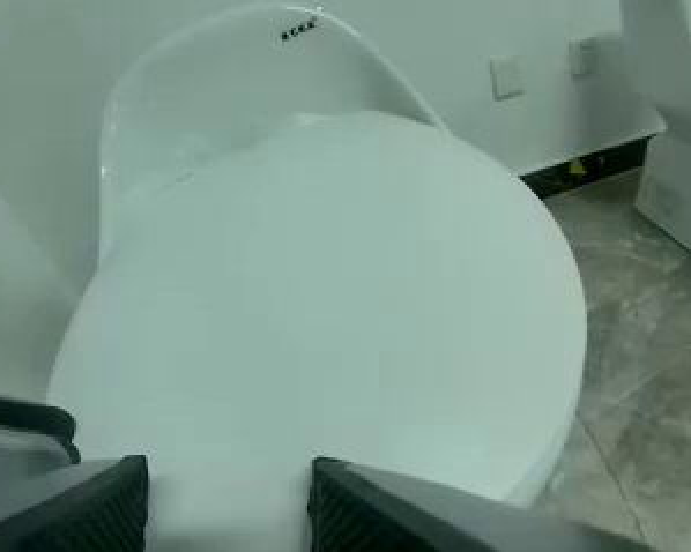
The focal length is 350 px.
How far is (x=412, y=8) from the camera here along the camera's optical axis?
643 mm

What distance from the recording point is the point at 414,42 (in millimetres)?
684

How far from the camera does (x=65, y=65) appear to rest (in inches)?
20.02

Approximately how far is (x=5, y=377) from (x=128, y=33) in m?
0.823

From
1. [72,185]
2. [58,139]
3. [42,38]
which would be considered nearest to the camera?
[42,38]

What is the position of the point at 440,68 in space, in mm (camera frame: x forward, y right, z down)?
(727, 228, -447)

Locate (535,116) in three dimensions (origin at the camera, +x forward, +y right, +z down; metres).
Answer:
(0.837, 0.489, -0.385)

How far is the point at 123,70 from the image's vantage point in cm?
55.7

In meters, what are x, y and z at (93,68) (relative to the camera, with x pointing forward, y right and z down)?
(0.533, -0.494, -0.452)

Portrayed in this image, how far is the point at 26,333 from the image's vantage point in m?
0.612

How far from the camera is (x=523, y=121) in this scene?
2.746ft

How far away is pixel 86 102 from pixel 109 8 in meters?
0.211

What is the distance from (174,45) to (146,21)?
0.304 metres

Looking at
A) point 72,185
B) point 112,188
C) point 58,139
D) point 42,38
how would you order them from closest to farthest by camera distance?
point 112,188 < point 42,38 < point 58,139 < point 72,185

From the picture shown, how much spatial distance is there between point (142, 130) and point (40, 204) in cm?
56.2

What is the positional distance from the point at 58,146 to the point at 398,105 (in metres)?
0.747

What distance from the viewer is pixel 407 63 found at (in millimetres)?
706

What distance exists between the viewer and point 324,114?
0.429 meters

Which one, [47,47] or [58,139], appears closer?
[47,47]

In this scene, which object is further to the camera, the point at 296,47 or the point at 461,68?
the point at 461,68

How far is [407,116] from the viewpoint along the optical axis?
1.233ft

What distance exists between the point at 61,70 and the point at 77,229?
406 millimetres
